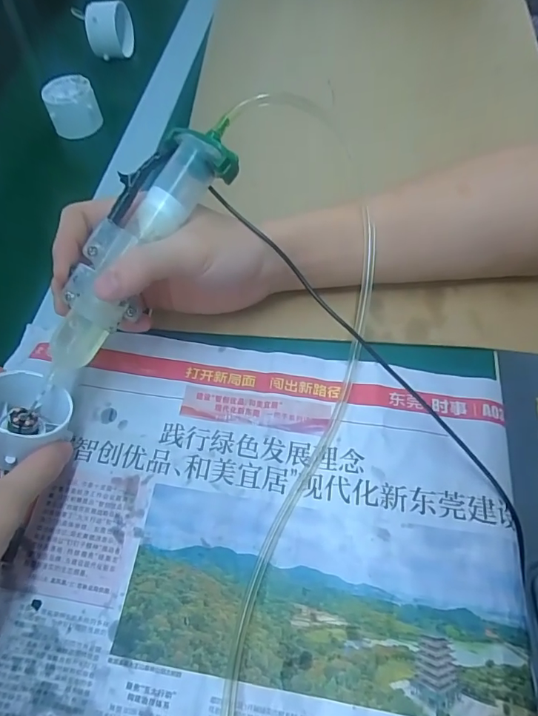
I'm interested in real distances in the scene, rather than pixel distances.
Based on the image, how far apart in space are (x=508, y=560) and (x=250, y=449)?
15.8 centimetres

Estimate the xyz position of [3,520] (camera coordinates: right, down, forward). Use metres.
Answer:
(-0.124, 0.076, 0.197)

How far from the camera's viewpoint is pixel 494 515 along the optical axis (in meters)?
0.27

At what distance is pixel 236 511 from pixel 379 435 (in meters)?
0.10

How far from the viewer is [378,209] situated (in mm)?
324

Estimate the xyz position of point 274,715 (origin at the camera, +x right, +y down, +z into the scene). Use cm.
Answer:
(0.3, 17.6, 20.7)

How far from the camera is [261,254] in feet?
0.97

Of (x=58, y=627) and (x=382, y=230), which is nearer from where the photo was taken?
(x=58, y=627)

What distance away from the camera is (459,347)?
0.33 m

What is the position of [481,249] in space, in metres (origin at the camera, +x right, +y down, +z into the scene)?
(0.146, -0.073, 0.335)

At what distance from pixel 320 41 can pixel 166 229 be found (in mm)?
438

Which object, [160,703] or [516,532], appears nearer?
[160,703]

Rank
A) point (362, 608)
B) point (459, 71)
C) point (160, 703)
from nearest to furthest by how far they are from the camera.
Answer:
point (160, 703)
point (362, 608)
point (459, 71)

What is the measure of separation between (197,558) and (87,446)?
4.00 inches

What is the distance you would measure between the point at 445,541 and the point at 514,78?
1.686 ft

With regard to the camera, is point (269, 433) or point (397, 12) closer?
point (269, 433)

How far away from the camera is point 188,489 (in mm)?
269

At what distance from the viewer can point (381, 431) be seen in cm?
29.2

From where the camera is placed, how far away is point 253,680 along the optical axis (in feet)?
0.70

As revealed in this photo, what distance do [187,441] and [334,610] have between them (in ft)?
0.43

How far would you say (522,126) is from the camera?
0.55m

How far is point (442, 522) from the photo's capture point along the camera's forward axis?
0.858 ft

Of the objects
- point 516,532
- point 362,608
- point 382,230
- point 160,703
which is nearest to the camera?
point 160,703
